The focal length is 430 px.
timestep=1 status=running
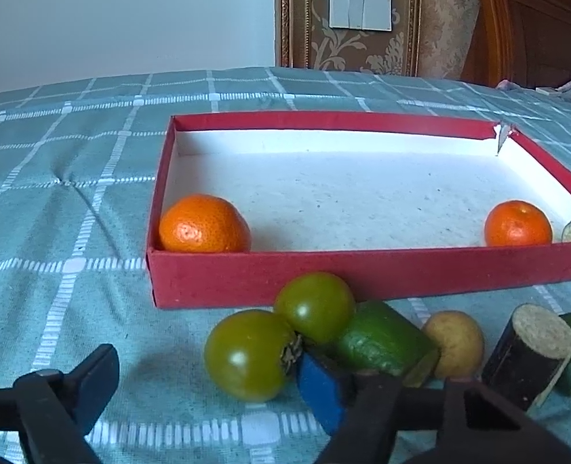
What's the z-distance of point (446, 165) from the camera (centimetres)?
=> About 35.5 centimetres
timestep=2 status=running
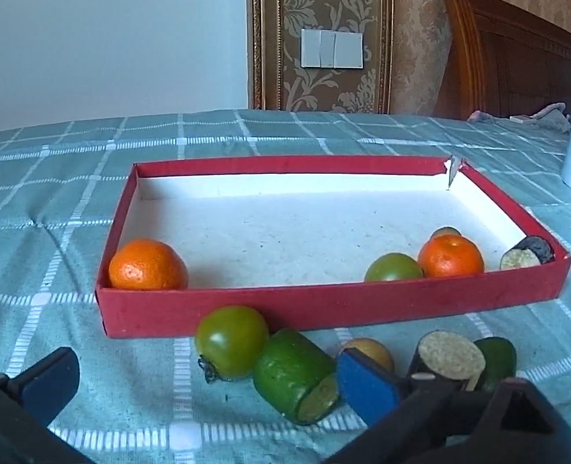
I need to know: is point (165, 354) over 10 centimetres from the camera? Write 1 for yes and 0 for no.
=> 1
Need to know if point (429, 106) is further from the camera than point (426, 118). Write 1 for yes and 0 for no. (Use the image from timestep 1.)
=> 1
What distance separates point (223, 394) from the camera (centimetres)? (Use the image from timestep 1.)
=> About 15.5 centimetres
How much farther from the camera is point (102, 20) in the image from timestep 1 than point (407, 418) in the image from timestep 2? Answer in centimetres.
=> 62.4 centimetres
